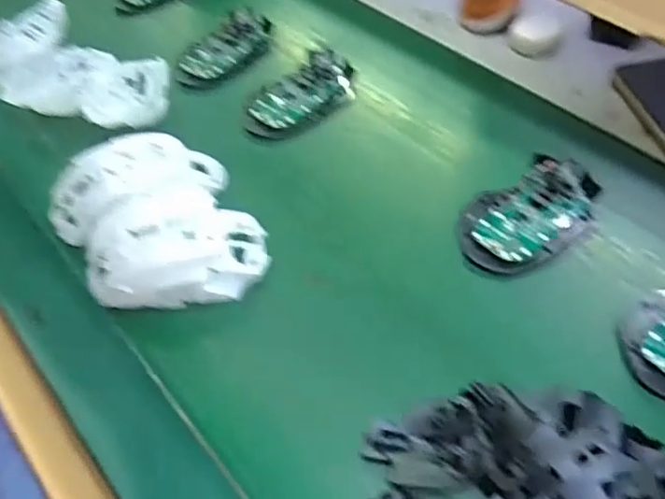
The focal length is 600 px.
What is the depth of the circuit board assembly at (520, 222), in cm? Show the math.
Edges: (467, 261), (589, 173)
Real size ≈ 11.0 cm
Size in the image = √((589 − 467)² + (261 − 173)²) = 150 px
Distance = focal length × real size / size in the image = 600 × 11.0 / 150 = 44.0 cm
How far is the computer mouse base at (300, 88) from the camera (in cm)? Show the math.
Edges: (251, 134), (347, 60)
Real size ≈ 11.0 cm
Size in the image = √((347 − 251)² + (134 − 60)²) = 121 px
Distance = focal length × real size / size in the image = 600 × 11.0 / 121 = 54.5 cm
